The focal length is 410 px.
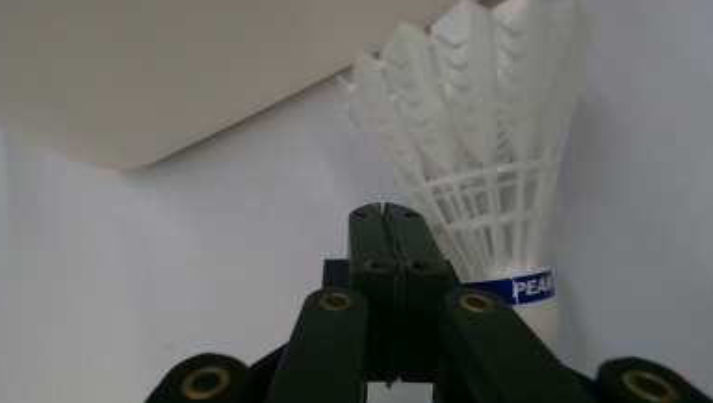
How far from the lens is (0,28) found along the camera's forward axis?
0.083 m

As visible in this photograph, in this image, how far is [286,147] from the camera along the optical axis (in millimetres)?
151

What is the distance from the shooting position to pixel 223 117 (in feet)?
0.460

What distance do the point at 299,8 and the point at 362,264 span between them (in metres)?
0.076

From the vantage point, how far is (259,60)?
0.122 m

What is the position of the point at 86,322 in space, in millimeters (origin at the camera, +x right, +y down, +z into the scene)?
(-98, 44, 141)

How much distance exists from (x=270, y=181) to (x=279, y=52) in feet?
0.150

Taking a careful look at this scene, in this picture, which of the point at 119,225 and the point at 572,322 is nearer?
the point at 572,322

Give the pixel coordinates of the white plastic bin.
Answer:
[132,67]

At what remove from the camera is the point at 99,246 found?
151 millimetres

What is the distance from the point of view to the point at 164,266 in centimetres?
14.3

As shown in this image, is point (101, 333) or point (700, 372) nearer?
point (700, 372)

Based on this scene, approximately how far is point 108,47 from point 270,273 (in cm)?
8.0

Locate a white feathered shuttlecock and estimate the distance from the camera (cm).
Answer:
[485,151], 8.7 cm

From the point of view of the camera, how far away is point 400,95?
0.095 metres

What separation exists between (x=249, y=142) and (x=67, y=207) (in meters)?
0.082

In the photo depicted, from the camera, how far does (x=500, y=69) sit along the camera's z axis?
86 millimetres

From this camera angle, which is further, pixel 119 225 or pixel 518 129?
pixel 119 225

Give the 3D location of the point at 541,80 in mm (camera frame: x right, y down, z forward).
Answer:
(38, -25, 85)
